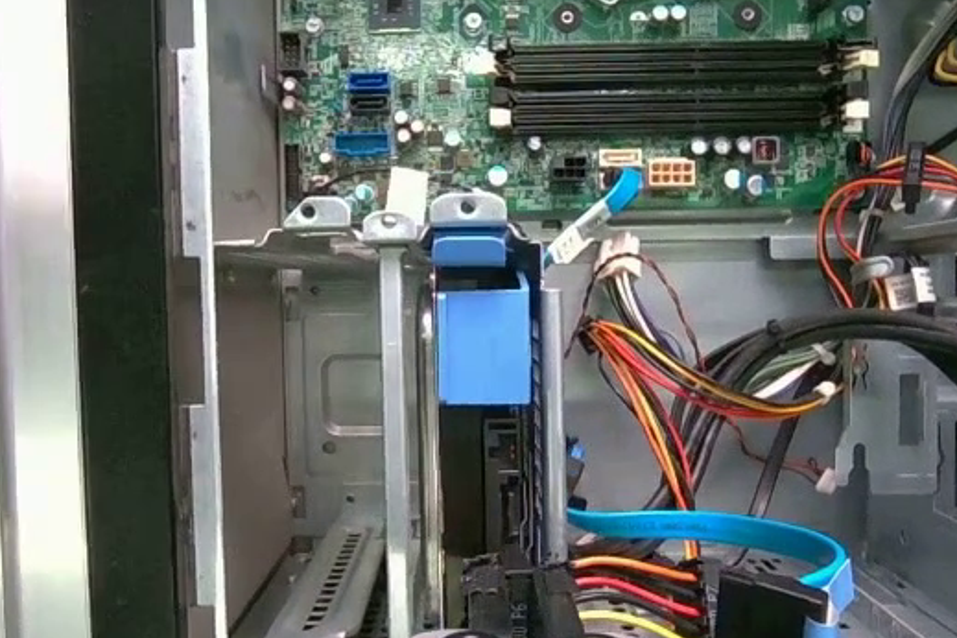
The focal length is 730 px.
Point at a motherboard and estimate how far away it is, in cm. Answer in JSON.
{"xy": [524, 32], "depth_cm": 31.0}
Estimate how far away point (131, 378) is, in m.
0.154
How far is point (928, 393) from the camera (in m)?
0.267
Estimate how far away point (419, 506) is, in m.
0.180
